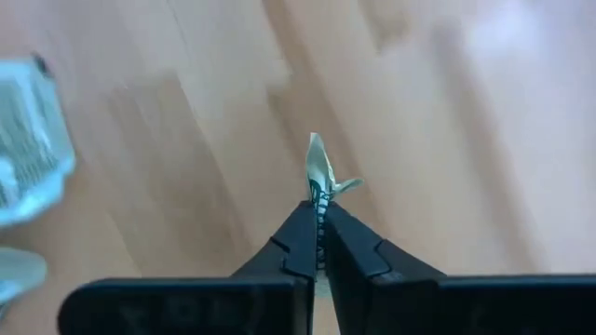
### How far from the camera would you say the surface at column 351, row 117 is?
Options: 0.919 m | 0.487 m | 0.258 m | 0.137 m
0.137 m

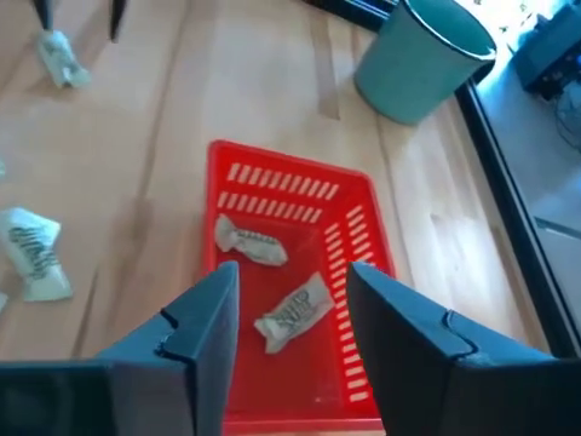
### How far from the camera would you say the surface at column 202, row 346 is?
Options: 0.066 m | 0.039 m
0.066 m

